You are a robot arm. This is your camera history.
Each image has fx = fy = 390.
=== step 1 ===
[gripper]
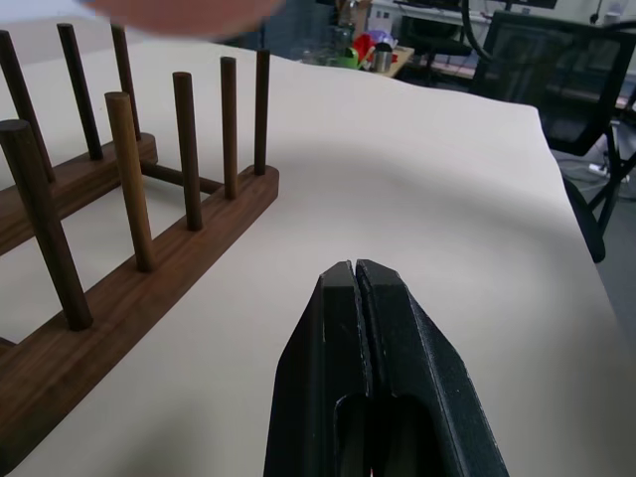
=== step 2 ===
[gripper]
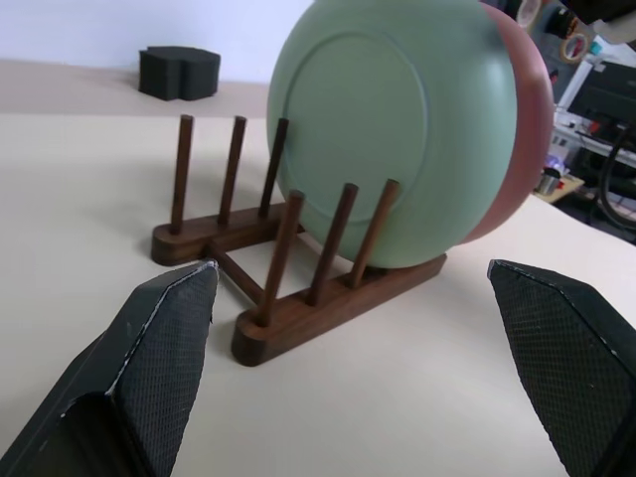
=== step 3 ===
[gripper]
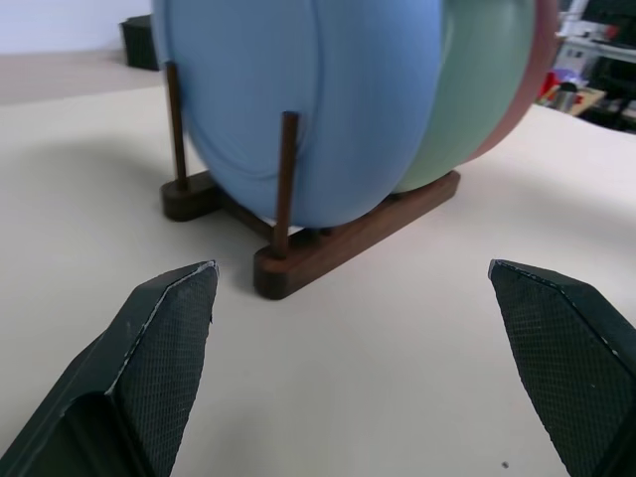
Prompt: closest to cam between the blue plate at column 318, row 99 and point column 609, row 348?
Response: point column 609, row 348

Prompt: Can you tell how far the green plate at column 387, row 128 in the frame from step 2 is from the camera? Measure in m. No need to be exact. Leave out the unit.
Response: 0.22

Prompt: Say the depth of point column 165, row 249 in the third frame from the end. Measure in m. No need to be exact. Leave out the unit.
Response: 0.19

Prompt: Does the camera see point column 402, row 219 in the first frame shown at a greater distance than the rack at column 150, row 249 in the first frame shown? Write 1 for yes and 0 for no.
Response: 1

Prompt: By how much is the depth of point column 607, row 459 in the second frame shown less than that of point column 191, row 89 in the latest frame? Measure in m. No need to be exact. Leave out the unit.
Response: 0.16

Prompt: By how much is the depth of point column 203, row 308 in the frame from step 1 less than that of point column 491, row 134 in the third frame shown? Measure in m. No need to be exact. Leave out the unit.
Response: 0.07

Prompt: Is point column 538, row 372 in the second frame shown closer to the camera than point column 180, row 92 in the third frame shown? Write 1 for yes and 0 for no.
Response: 1

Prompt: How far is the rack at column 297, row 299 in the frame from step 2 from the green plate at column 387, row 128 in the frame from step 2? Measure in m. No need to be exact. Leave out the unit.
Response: 0.11

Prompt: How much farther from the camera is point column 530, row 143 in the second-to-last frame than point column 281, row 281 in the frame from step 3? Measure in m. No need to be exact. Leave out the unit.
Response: 0.04

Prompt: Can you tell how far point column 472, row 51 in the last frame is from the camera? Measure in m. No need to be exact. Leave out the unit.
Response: 0.19

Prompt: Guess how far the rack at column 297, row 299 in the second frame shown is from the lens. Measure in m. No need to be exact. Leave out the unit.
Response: 0.23

